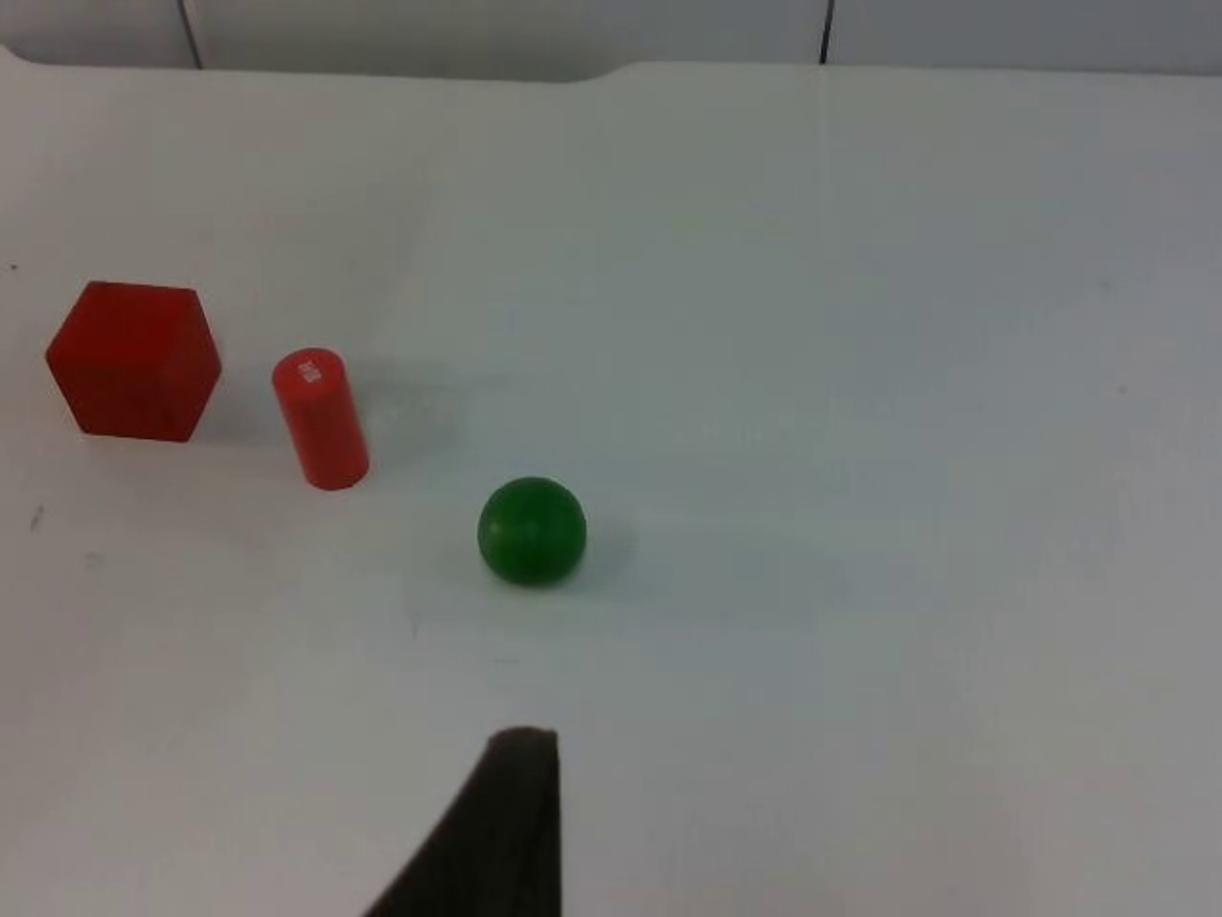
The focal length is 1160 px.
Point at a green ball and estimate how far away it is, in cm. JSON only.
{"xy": [531, 530], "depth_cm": 44.8}
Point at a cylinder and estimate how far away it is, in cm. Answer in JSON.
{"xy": [319, 419], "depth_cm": 47.1}
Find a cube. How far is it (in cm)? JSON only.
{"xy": [132, 362], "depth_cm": 48.9}
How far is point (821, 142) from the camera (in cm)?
67.7
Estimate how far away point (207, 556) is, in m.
0.482
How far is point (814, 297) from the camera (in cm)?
58.8
